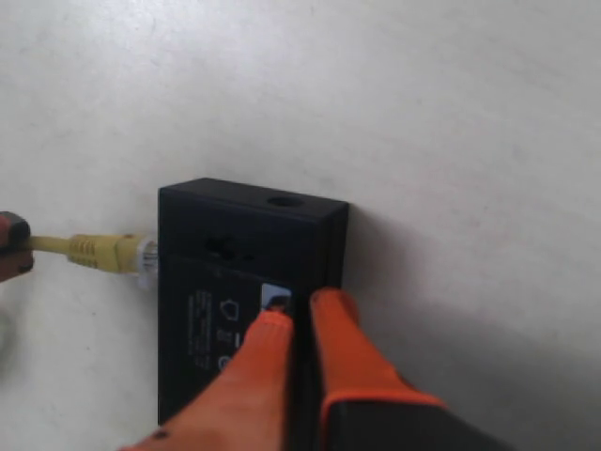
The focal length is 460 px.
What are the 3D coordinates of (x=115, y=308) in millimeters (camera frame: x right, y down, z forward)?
(-73, 39, 184)

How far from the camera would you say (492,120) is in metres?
0.11

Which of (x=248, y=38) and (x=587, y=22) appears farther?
(x=248, y=38)

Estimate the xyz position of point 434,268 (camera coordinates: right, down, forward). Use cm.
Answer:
(3.7, 1.6, 12.6)

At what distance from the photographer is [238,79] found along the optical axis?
140mm

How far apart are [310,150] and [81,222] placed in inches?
4.09

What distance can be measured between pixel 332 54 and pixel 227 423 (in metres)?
0.10

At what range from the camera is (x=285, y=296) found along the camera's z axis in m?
0.11

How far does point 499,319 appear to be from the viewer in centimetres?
12.1

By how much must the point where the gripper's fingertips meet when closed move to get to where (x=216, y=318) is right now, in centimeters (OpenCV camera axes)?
(-2.4, -0.4, 0.7)

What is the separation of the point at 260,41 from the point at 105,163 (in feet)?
0.25

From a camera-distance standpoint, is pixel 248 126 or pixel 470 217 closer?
pixel 470 217

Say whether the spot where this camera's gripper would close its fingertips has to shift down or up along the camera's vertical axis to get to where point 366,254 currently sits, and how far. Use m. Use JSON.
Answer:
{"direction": "up", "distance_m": 0.021}

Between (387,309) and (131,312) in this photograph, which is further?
(131,312)

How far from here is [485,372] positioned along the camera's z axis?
0.412 ft

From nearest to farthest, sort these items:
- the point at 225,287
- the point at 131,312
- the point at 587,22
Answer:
the point at 587,22 < the point at 225,287 < the point at 131,312

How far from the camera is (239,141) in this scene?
144 millimetres

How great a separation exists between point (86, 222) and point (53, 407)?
99 millimetres

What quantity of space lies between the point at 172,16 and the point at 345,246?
0.09 meters

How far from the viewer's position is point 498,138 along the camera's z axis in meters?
0.11

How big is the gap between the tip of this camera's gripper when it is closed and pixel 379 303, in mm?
27

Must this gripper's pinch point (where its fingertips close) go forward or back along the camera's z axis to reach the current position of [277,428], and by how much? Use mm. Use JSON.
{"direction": "back", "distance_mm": 57}

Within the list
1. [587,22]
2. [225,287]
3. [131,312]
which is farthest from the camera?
[131,312]

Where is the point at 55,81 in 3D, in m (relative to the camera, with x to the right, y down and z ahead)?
(-0.091, -0.047, 0.174)

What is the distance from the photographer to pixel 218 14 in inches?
5.46

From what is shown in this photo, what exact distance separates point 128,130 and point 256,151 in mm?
52

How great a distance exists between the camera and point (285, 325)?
3.88 inches
